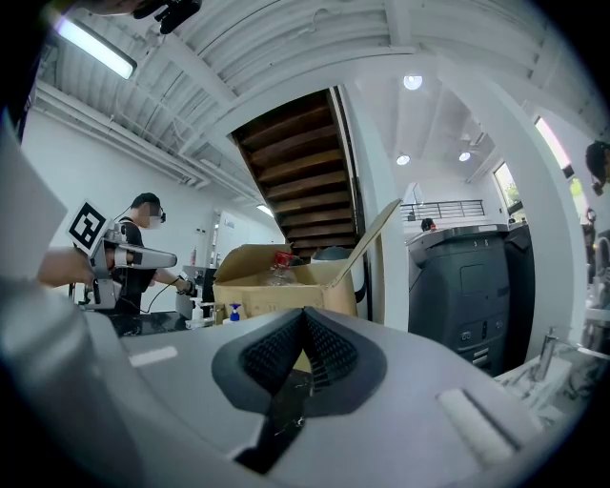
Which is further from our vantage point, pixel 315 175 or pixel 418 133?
pixel 418 133

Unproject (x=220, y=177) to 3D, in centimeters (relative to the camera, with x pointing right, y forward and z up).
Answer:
(-142.3, 207.8, 103.5)

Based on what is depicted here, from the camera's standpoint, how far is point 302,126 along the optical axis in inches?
53.60

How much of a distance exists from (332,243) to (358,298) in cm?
137.8

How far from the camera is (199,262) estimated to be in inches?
88.60

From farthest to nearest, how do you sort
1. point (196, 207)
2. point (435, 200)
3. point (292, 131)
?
point (435, 200), point (196, 207), point (292, 131)

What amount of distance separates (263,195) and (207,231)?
4.635 feet

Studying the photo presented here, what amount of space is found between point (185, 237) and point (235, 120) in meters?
2.003

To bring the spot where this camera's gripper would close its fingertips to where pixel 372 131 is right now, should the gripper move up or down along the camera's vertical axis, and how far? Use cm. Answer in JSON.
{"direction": "up", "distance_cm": 66.8}

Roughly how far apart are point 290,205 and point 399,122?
4.227 metres

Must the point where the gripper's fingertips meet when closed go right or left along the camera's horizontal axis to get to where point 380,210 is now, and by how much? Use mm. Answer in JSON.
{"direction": "right", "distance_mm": 322}

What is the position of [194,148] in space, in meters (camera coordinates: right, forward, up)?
(-1.489, 1.443, 1.228)

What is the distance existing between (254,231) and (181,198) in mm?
1816

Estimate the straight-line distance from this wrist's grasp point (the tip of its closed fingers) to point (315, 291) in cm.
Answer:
25.1

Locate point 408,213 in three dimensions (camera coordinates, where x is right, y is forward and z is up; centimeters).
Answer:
(388.6, 478.4, 99.4)

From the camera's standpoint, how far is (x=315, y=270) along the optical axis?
92.9cm

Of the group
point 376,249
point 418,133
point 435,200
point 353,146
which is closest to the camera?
point 376,249

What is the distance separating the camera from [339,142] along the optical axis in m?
1.354

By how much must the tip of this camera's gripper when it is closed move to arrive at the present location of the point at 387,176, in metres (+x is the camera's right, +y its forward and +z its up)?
(0.380, 0.475, 0.344)

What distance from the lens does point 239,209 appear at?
10.326 feet

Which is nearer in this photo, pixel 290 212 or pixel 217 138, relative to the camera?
pixel 217 138

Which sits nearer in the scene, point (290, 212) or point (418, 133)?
point (290, 212)

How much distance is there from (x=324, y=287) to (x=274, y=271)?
0.517m

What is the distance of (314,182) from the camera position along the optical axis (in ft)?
5.908

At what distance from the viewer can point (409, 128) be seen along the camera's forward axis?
10.285ft

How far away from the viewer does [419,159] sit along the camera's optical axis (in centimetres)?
436.7

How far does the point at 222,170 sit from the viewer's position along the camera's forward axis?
6.344 feet
